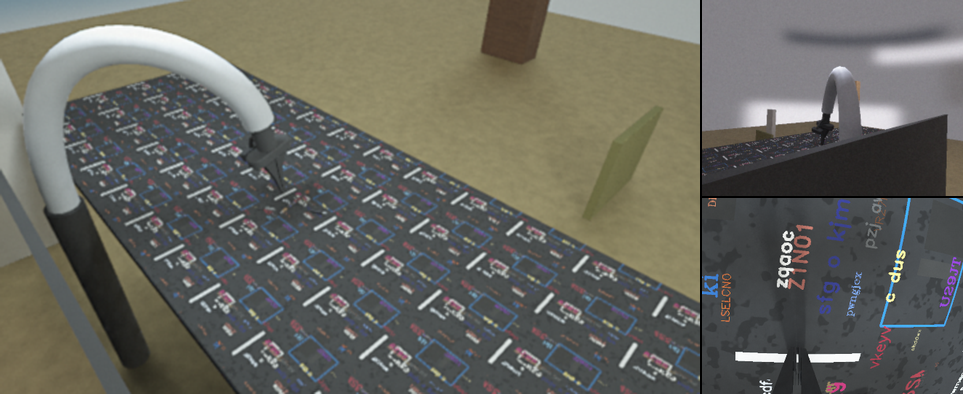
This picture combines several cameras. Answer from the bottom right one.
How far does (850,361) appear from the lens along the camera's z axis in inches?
5.07

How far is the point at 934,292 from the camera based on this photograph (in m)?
0.130

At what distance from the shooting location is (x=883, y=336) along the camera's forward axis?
0.425ft

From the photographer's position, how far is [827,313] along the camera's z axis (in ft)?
0.371

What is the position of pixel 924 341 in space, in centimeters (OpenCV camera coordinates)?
(5.9, 2.9, 14.3)

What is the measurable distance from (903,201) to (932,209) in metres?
0.019

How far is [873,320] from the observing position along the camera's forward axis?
123mm

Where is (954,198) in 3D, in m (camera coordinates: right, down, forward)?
(0.069, -0.052, 0.113)

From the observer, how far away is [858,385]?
0.138m

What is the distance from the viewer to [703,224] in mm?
81

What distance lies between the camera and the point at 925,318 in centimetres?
13.5

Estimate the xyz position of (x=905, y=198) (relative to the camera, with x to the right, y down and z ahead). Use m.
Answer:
(0.036, -0.046, 0.104)

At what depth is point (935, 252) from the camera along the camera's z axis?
12.1 cm
